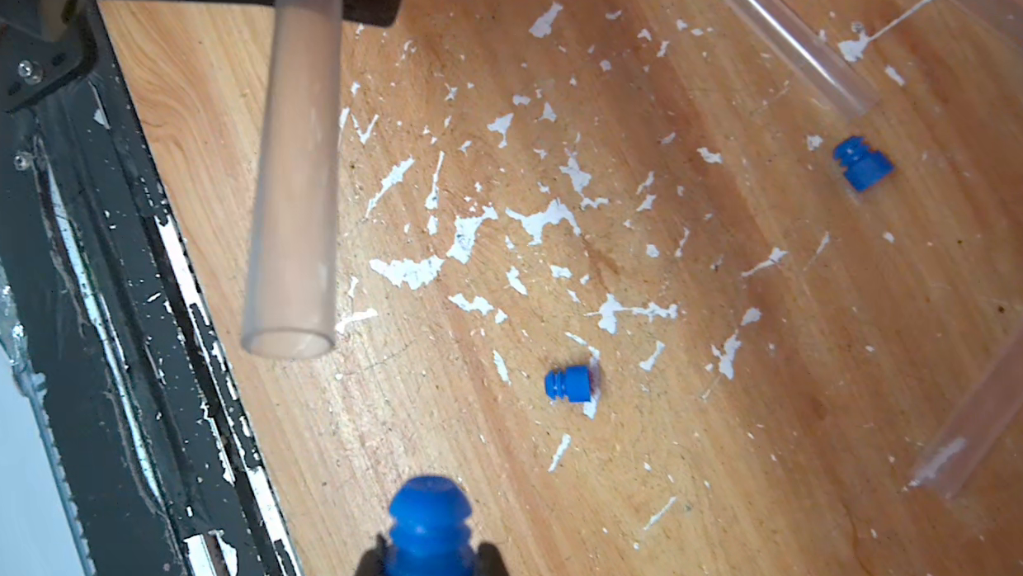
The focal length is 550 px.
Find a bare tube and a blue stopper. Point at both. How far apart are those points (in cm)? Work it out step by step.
Bare tube: at (985, 408), depth ≈ 23.3 cm
Blue stopper: at (429, 564), depth ≈ 8.6 cm
Gap in the image plane ≈ 23.4 cm
Depth gap = 23.3 − 8.6 = 14.7 cm
Straight-line distance = √(gap in the image plane² + depth gap²) = √(23.4² + 14.7²) = 27.6 cm
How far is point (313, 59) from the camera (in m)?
0.106
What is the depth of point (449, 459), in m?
0.280
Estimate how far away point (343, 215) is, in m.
0.299
